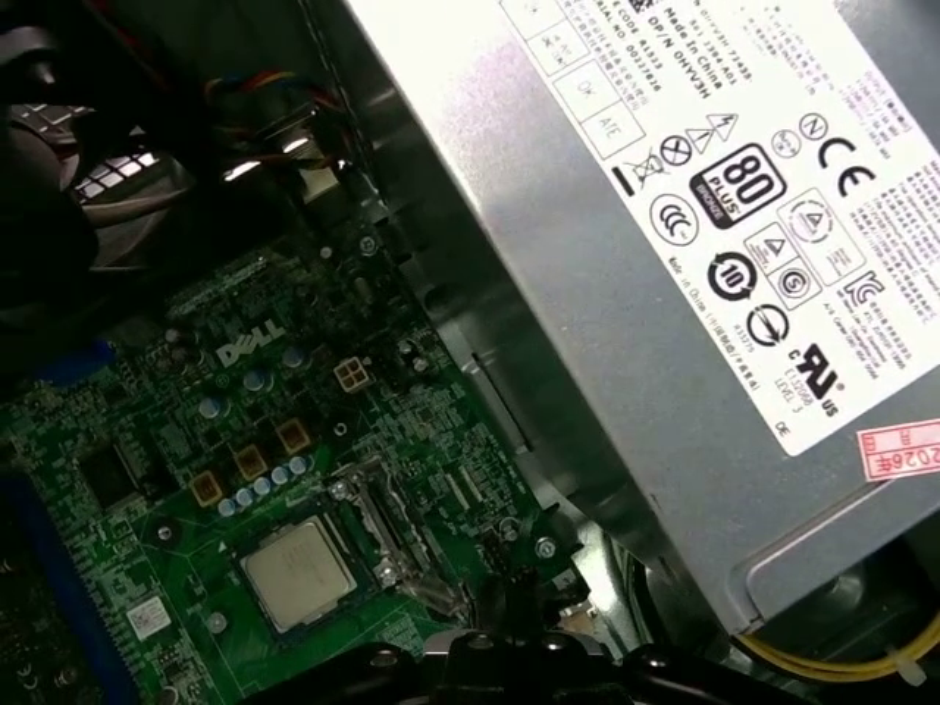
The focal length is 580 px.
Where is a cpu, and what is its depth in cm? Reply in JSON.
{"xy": [298, 572], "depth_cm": 20.8}
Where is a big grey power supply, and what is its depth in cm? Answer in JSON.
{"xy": [705, 219], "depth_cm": 8.1}
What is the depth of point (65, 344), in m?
0.168
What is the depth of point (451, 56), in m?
0.083
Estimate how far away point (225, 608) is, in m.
0.212
